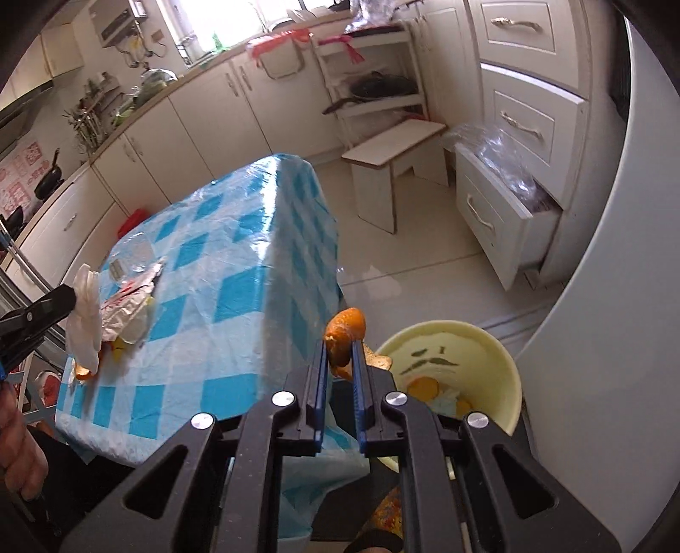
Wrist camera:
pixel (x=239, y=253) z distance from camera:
28.0 centimetres
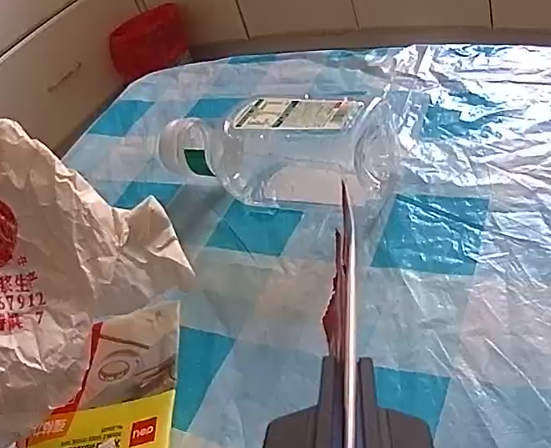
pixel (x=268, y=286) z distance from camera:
27.8 centimetres
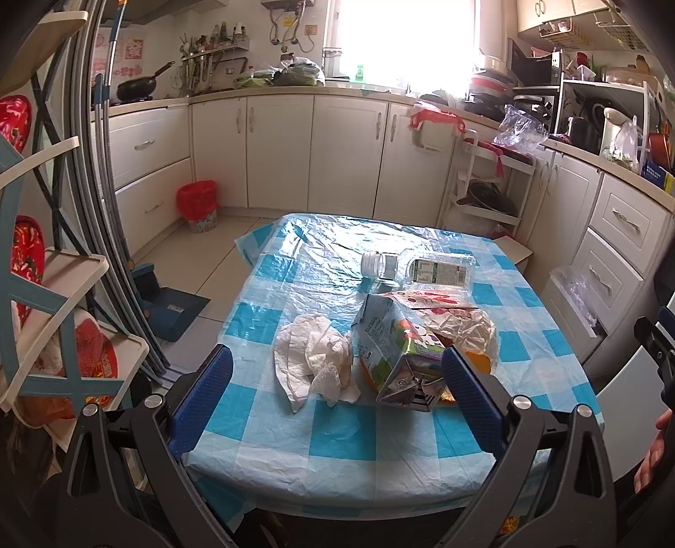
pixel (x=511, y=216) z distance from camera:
105.9 centimetres
